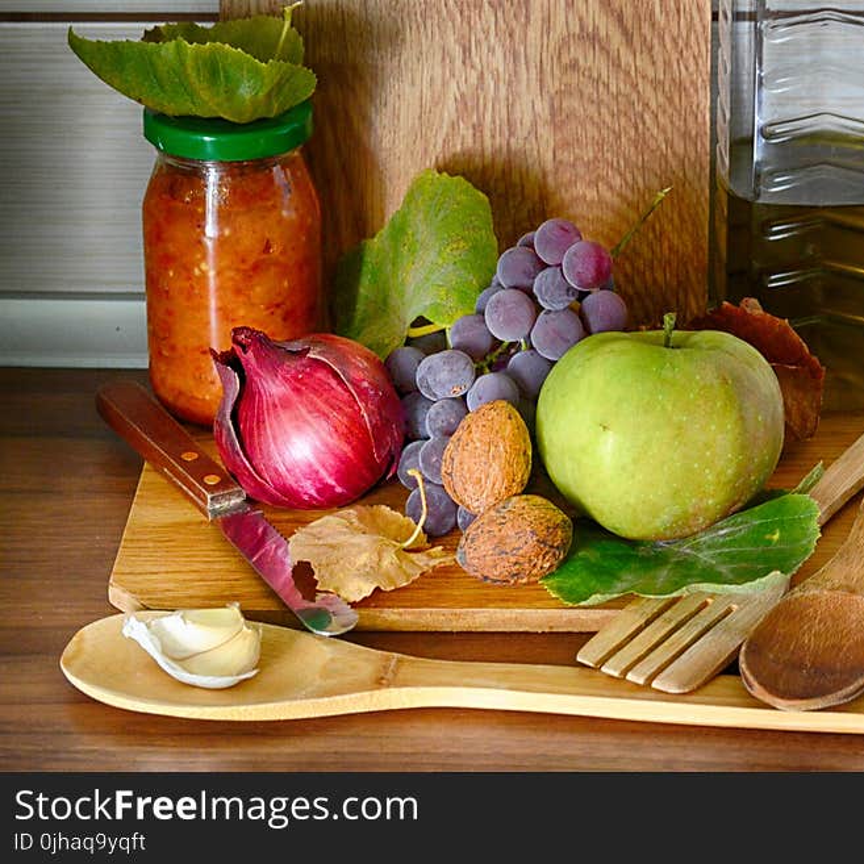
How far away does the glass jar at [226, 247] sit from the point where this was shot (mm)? 881
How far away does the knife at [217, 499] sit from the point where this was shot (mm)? 858
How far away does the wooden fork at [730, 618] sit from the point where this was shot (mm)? 793
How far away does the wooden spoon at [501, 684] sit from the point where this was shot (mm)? 762
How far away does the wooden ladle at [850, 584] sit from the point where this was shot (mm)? 803
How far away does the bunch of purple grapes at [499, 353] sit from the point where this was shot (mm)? 869
